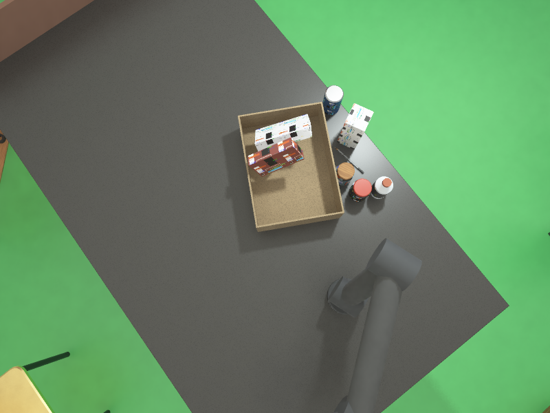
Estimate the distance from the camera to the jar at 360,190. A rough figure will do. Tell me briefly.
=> Somewhere near 1.5 m.
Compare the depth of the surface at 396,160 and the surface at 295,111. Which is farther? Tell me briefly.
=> The surface at 396,160 is deeper.
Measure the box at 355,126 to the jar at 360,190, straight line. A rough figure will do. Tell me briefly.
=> It comes to 0.2 m.
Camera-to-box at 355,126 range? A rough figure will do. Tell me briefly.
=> Estimated at 1.4 m.
